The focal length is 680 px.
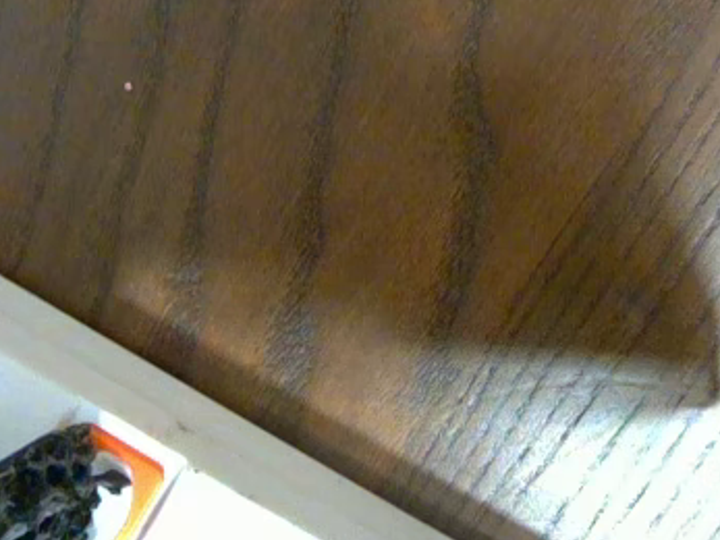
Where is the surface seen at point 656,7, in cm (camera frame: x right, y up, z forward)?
(4.1, 3.6, 8.9)

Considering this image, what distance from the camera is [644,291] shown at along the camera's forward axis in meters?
0.102

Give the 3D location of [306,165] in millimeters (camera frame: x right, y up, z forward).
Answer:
(-8, 17, 105)

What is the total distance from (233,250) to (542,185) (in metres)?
0.051

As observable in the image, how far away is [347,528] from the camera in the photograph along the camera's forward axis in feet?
0.359

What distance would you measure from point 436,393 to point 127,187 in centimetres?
6.1

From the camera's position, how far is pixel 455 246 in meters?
0.105

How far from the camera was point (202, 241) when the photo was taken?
11.3 centimetres

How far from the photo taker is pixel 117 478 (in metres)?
0.104

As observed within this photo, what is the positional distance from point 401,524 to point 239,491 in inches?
1.14

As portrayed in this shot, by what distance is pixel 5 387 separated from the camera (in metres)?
0.105

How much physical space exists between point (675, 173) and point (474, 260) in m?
0.032

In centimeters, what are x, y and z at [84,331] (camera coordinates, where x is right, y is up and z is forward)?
(-4.7, -1.0, 11.8)

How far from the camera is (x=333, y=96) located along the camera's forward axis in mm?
101

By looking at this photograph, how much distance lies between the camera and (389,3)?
0.314ft

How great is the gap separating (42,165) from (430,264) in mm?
67

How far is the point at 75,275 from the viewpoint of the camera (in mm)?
119

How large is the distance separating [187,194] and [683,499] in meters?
0.096
